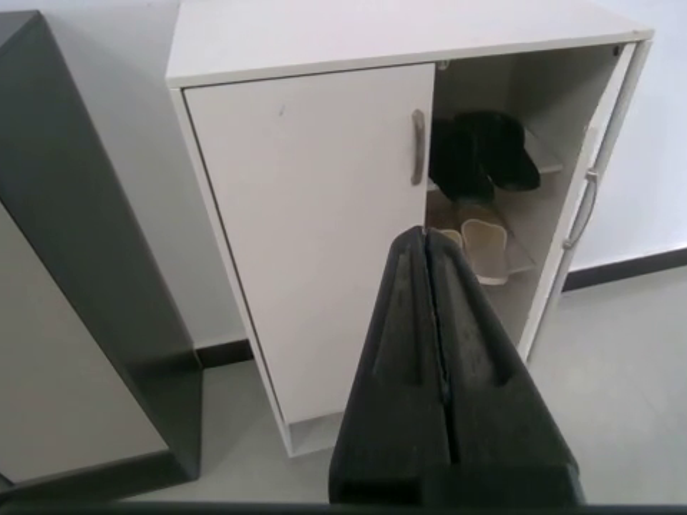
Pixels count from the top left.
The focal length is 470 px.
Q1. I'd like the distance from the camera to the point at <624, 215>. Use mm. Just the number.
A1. 1187

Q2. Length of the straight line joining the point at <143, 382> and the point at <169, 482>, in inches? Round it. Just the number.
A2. 13

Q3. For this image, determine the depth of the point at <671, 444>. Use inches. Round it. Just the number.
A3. 39

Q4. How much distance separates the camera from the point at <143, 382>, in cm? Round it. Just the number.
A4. 79

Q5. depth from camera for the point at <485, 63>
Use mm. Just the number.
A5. 809

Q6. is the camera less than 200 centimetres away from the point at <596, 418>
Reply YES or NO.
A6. YES

